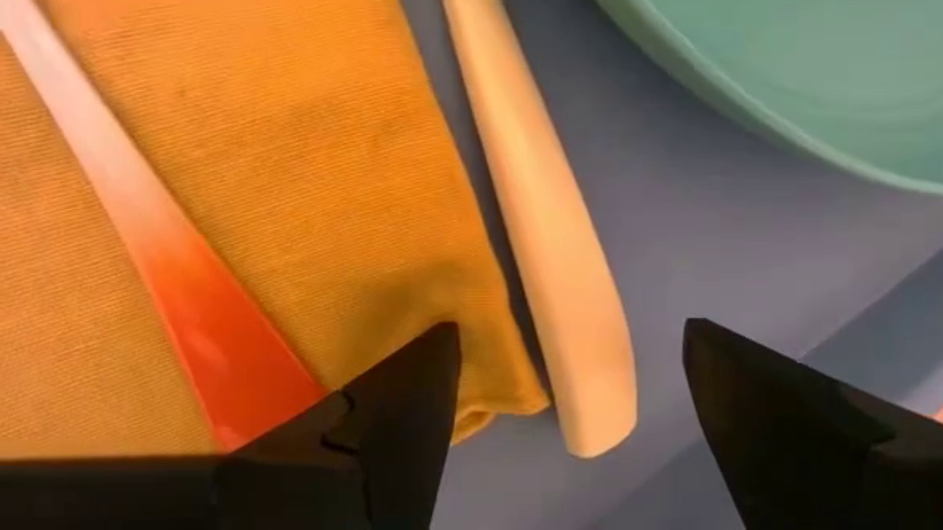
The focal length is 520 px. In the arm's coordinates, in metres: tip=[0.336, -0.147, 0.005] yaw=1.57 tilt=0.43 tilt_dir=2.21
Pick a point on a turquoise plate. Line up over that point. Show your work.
Turquoise plate: at (855, 48)
Going straight down, the gripper lands at: (561, 334)
Gap right in the image ≈ 0.086 m
Gap up in the image ≈ 0.068 m
Image right, in the arm's axes = (cos(yaw), sin(yaw)) = (cos(1.57), sin(1.57)) = (0.001, 1.000)
Image up, in the arm's axes = (-sin(yaw), cos(yaw)) = (-1.000, 0.001)
Move = gap right × image right + gap up × image up = 0.086 × (0.001, 1.000) + 0.068 × (-1.000, 0.001) = (-0.068, 0.086) m
Target = tip + move = (0.336, -0.147) + (-0.068, 0.086) = (0.268, -0.061) m
Length of the move = √((-0.068)² + 0.086²) = 0.110 m
Lined up before the move (within 0.02 m)? 0.110 ≥ 0.02, so no
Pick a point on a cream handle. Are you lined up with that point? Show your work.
Cream handle: at (558, 254)
Going straight down, the gripper lands at: (561, 334)
Gap right in the image ≈ -0.001 m
Gap up in the image ≈ 0.017 m
Image right, in the arm's axes = (cos(yaw), sin(yaw)) = (cos(1.57), sin(1.57)) = (0.001, 1.000)
Image up, in the arm's axes = (-sin(yaw), cos(yaw)) = (-1.000, 0.001)
Move = gap right × image right + gap up × image up = -0.001 × (0.001, 1.000) + 0.017 × (-1.000, 0.001) = (-0.017, -0.001) m
Target = tip + move = (0.336, -0.147) + (-0.017, -0.001) = (0.319, -0.148) m
Length of the move = √((-0.017)² + (-0.001)²) = 0.017 m
Lined up (within 0.02 m)? 0.017 < 0.02, so yes
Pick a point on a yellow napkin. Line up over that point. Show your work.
Yellow napkin: at (244, 48)
Going straight down, the gripper lands at: (561, 334)
Gap right in the image ≈ -0.060 m
Gap up in the image ≈ 0.057 m
Image right, in the arm's axes = (cos(yaw), sin(yaw)) = (cos(1.57), sin(1.57)) = (0.001, 1.000)
Image up, in the arm's axes = (-sin(yaw), cos(yaw)) = (-1.000, 0.001)
Move = gap right × image right + gap up × image up = -0.060 × (0.001, 1.000) + 0.057 × (-1.000, 0.001) = (-0.057, -0.060) m
Target = tip + move = (0.336, -0.147) + (-0.057, -0.060) = (0.279, -0.207) m
Length of the move = √((-0.057)² + (-0.060)²) = 0.083 m
Lined up before the move (within 0.02 m)? 0.083 ≥ 0.02, so no
